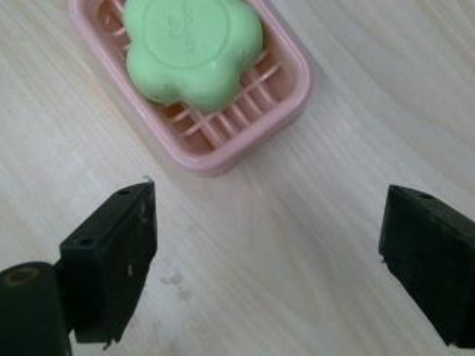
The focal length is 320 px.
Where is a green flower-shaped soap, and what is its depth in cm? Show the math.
Location: (195, 36)
Endpoints: (128, 55), (257, 55)
Size in the image = 257 − 128 = 129 px
Actual size ≈ 5.8 cm
Depth = focal length × actual size ÷ size in the image = 320 × 5.8 ÷ 129 = 14.4 cm
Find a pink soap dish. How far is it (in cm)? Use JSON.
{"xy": [205, 140], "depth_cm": 18.0}
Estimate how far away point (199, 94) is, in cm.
14.4
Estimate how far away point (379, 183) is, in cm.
18.6
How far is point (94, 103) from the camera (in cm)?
19.4
